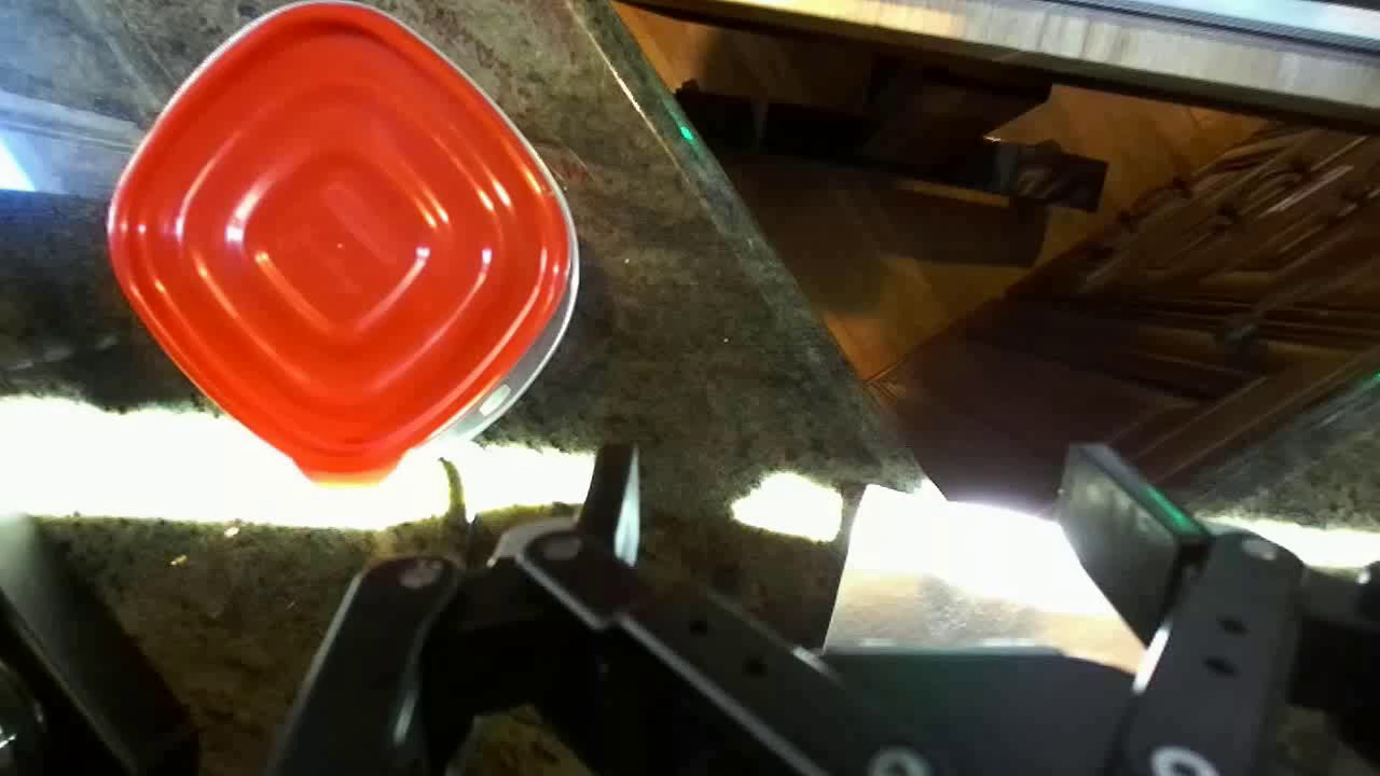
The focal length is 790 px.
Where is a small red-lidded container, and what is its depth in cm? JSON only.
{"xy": [339, 237], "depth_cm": 31.0}
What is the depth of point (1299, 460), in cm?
38.6
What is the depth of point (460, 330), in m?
0.308
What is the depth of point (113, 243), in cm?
30.4
